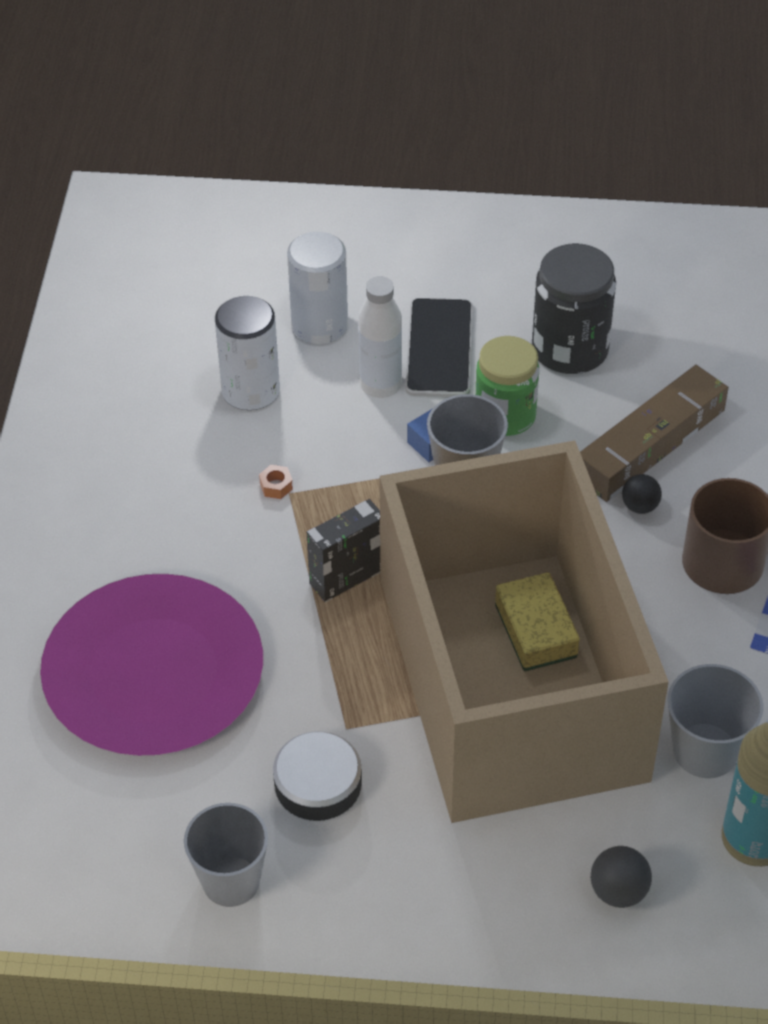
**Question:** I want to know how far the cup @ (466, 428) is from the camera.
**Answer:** Approximately 2.24 meters

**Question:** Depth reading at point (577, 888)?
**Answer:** Approximately 1.95 meters

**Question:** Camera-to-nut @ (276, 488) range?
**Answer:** Approximately 2.24 meters

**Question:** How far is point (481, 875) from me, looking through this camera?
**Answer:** Approximately 1.95 meters

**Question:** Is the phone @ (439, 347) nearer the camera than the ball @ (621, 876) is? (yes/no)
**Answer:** No

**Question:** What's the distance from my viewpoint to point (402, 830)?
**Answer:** Approximately 1.99 meters

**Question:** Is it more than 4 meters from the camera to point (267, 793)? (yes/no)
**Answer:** No

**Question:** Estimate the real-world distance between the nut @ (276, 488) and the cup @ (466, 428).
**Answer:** Approximately 0.21 meters

